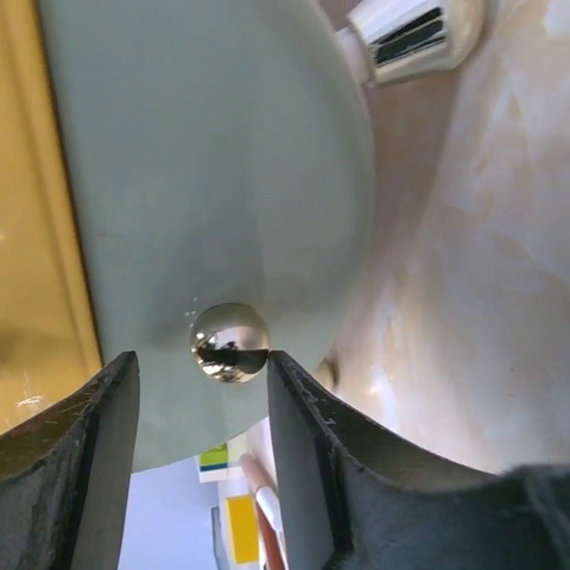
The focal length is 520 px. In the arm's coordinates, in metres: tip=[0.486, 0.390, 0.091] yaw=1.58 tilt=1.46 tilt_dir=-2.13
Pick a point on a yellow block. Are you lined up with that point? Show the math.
Yellow block: pixel (244, 527)
Going straight down, the gripper lands at: (204, 359)
Gap right in the image ≈ -0.206 m (measured in the arm's xy plane; from this camera angle, the point appears right of the landing spot)
Gap up in the image ≈ -0.253 m
Image right, in the arm's axes = (cos(yaw), sin(yaw)) = (cos(1.58), sin(1.58)) = (-0.009, 1.000)
Image up, in the arm's axes = (-sin(yaw), cos(yaw)) = (-1.000, -0.009)
Move = gap right × image right + gap up × image up = -0.206 × (-0.009, 1.000) + (-0.253) × (-1.000, -0.009) = (0.255, -0.204) m
New position = tip + move = (0.486, 0.390) + (0.255, -0.204) = (0.741, 0.186) m
Distance to move = √(0.255² + (-0.204)²) = 0.327 m
Lined up (within 0.02 m)? 0.327 ≥ 0.02, so no
